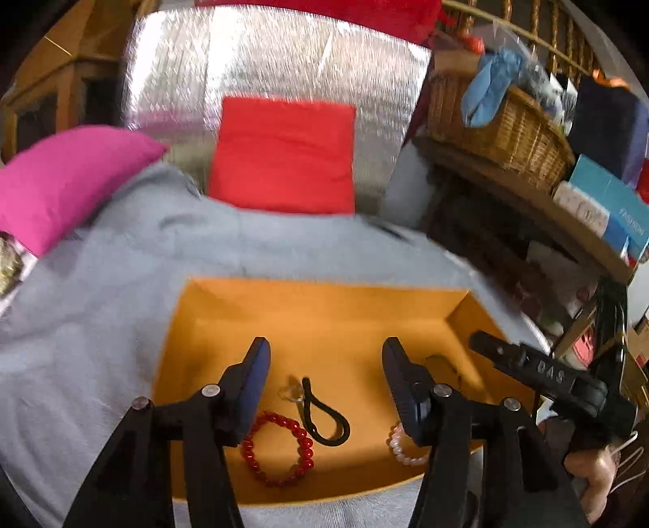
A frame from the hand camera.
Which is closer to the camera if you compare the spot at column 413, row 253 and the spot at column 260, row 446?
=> spot at column 260, row 446
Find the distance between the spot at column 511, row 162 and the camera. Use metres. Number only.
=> 0.422
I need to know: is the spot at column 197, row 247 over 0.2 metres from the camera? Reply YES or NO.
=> YES
